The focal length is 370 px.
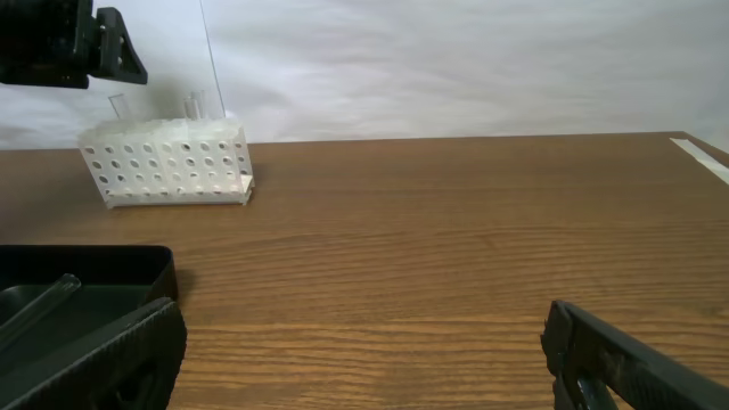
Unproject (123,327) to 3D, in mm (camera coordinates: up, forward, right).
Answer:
(-25, 77, -50)

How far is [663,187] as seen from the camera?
0.474 metres

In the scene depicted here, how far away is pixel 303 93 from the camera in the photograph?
58.3 centimetres

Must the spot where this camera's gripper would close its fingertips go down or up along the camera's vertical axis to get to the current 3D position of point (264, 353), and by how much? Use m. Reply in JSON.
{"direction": "down", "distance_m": 0.081}

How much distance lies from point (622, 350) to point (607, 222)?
41.3 centimetres

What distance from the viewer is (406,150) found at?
0.584 m

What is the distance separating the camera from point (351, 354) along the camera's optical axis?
0.280m

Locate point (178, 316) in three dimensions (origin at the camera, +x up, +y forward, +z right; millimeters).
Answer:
(-27, 92, -46)

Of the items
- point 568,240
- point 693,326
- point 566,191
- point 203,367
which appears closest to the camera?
point 203,367

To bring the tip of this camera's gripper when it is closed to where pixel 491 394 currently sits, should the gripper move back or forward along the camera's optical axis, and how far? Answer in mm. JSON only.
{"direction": "forward", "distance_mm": 154}

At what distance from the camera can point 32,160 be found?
0.585 meters

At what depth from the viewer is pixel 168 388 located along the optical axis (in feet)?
0.289

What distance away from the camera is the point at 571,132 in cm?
62.0

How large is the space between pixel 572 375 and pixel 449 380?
0.199 metres

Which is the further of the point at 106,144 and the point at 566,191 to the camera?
the point at 566,191

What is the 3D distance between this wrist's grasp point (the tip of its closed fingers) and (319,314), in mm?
227

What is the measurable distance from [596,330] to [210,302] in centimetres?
31.7

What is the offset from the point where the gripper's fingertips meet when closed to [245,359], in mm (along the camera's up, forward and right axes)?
(-84, 180, -90)

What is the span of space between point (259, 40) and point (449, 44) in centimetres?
27.9

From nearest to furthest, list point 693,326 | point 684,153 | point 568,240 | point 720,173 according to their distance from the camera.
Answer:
1. point 693,326
2. point 568,240
3. point 720,173
4. point 684,153

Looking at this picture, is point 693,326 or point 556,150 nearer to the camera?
point 693,326

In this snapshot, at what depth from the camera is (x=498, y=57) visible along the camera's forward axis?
55.3 cm

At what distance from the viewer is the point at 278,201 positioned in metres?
0.470

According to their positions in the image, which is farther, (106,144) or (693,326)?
(106,144)

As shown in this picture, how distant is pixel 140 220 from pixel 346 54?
0.361 meters

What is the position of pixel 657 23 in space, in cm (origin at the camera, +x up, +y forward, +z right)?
(26.8, 53.1, 42.3)

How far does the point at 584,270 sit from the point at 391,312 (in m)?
0.193
